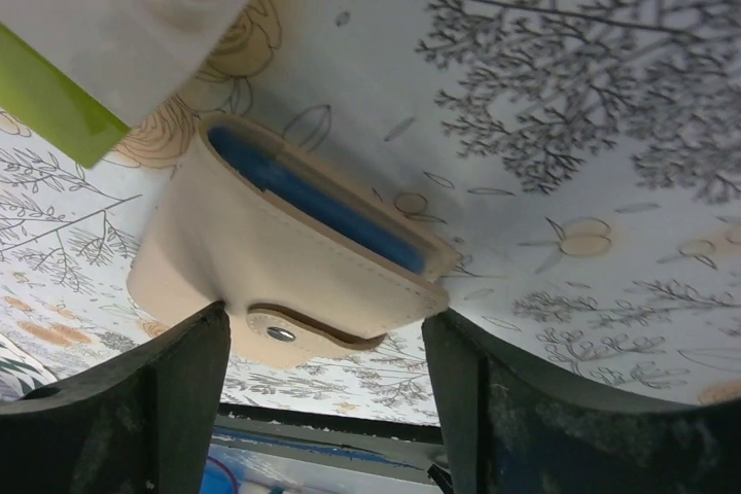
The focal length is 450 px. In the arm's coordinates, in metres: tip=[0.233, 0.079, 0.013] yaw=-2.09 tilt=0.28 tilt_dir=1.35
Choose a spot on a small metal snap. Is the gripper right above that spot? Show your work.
Small metal snap: pixel (283, 334)
Going straight down, the gripper lands at: (326, 306)
Error right in the image: about -0.012 m
Error up in the image: about -0.003 m
Image right, in the arm's axes = (cos(yaw), sin(yaw)) = (cos(-2.09), sin(-2.09)) = (-0.496, -0.868)
Image up, in the arm's axes = (-sin(yaw), cos(yaw)) = (0.868, -0.496)
Move = error right * image right + error up * image up = -0.012 * (-0.496, -0.868) + (-0.003) * (0.868, -0.496) = (0.003, 0.012) m
New position = tip + move = (0.233, 0.079) + (0.003, 0.012) = (0.236, 0.091) m
Length of the move = sqrt(0.003^2 + 0.012^2) = 0.012 m
Lined up (within 0.02 m)? 0.012 < 0.02, so yes
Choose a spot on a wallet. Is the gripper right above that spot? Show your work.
Wallet: pixel (274, 239)
Going straight down, the gripper lands at: (326, 306)
Error right in the image: about -0.011 m
Error up in the image: about 0.044 m
Image right, in the arm's axes = (cos(yaw), sin(yaw)) = (cos(-2.09), sin(-2.09)) = (-0.496, -0.868)
Image up, in the arm's axes = (-sin(yaw), cos(yaw)) = (0.868, -0.496)
Move = error right * image right + error up * image up = -0.011 * (-0.496, -0.868) + 0.044 * (0.868, -0.496) = (0.044, -0.012) m
New position = tip + move = (0.233, 0.079) + (0.044, -0.012) = (0.277, 0.067) m
Length of the move = sqrt(0.044^2 + (-0.012)^2) = 0.046 m
Lined up (within 0.02 m)? 0.046 >= 0.02, so no
